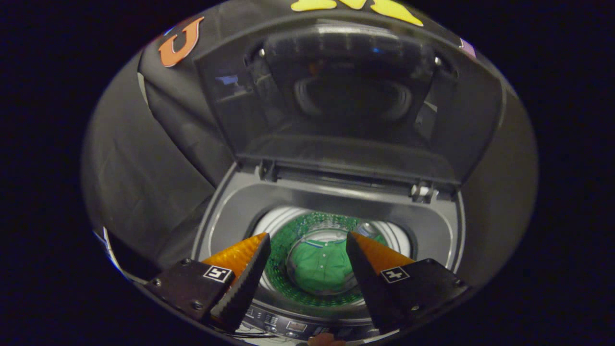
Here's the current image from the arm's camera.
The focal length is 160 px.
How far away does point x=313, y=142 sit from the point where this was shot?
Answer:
17.9 centimetres
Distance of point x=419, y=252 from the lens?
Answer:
16.0 centimetres
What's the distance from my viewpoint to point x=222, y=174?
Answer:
87.0 centimetres
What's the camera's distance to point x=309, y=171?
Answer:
22.1 centimetres
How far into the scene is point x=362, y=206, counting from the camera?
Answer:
21.0 centimetres
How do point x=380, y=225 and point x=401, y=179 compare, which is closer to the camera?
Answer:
Point x=401, y=179
